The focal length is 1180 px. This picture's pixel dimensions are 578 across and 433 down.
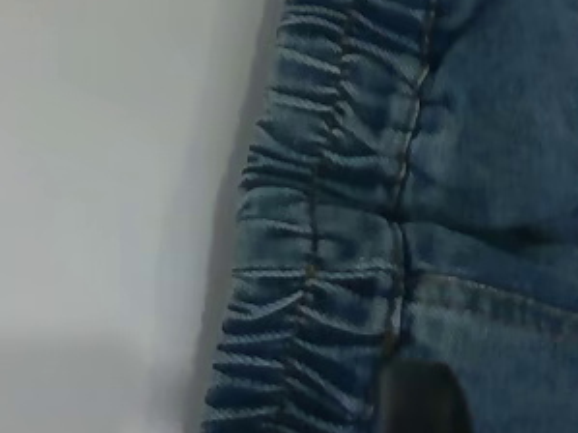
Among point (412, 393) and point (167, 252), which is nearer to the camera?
point (412, 393)

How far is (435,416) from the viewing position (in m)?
0.114

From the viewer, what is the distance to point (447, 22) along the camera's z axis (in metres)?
0.313

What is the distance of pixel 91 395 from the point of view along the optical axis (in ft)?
0.939

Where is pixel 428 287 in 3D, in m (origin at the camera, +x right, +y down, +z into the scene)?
(0.033, 0.017, 0.284)

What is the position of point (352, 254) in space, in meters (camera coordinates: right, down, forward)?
(0.015, 0.009, 0.284)

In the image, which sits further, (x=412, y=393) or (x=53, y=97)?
(x=53, y=97)

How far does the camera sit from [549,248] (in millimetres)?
303

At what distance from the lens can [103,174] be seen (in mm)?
297

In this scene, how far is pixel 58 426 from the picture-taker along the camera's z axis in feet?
0.927

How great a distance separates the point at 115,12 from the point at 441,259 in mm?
106

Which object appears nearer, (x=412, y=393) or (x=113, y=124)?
(x=412, y=393)

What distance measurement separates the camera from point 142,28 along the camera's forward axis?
1.009ft

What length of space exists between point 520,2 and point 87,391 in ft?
0.508

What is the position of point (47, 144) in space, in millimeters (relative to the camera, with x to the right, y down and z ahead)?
(-60, -18, 295)

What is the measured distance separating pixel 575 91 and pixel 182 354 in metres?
0.129

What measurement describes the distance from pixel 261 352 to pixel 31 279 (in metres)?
0.059

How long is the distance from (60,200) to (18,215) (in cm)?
1.1

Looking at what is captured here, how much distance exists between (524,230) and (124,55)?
11.3 centimetres

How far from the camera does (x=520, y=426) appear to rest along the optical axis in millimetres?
293

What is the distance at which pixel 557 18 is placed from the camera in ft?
1.074
